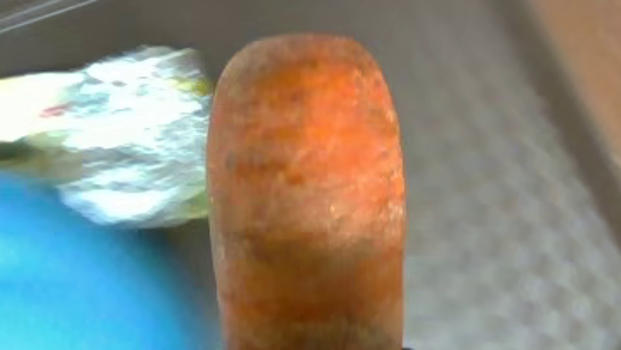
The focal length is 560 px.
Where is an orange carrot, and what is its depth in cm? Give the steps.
Location: (306, 156)
Edges: (215, 263), (401, 263)
Span in the image = 401 − 215 = 186 px
Actual span ≈ 2.6 cm
Depth = focal length × actual span ÷ span in the image = 560 × 2.6 ÷ 186 = 7.8 cm
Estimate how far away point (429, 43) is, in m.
0.302
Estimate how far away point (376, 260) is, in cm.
7.6
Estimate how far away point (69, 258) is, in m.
0.259
